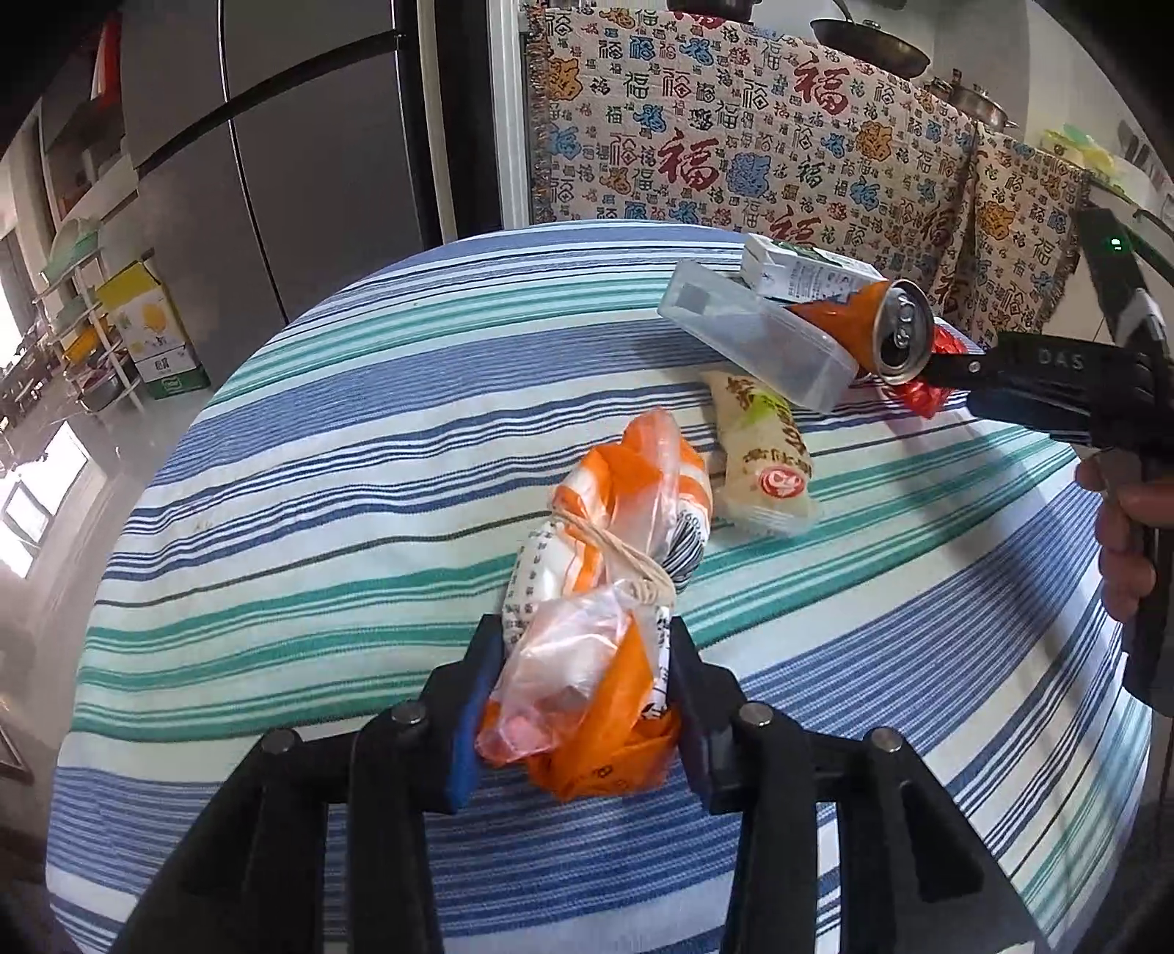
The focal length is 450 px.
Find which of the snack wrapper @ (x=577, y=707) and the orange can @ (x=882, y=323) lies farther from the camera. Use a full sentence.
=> Of the snack wrapper @ (x=577, y=707) and the orange can @ (x=882, y=323), the one with the larger depth is the orange can.
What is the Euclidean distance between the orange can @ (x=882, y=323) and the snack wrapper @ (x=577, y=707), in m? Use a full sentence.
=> The distance separating the orange can @ (x=882, y=323) and the snack wrapper @ (x=577, y=707) is roughly 0.204 m.
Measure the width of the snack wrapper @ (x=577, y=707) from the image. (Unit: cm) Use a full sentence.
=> The width of the snack wrapper @ (x=577, y=707) is 4.1 cm.
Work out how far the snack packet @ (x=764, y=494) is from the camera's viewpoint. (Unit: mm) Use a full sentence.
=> The distance from the camera to the snack packet @ (x=764, y=494) is 136 mm.
